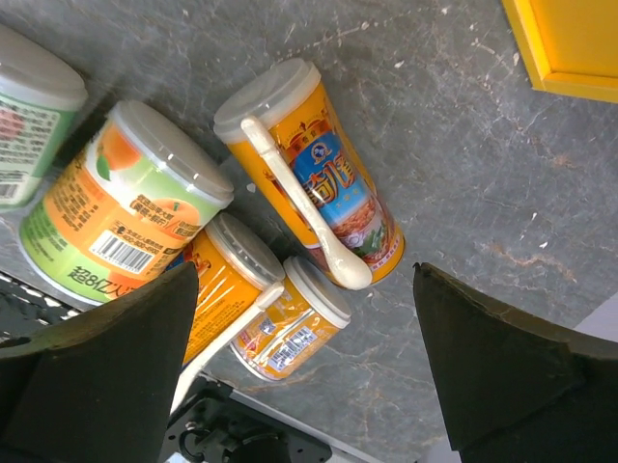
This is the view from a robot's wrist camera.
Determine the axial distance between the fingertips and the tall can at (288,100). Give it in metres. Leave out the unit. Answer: 0.085
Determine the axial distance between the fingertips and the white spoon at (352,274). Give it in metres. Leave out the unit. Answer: 0.049
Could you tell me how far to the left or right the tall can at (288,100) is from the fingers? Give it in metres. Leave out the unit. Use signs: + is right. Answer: -0.008
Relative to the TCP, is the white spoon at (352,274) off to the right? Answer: yes
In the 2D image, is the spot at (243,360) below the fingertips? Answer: yes
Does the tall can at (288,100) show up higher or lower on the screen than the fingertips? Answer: higher
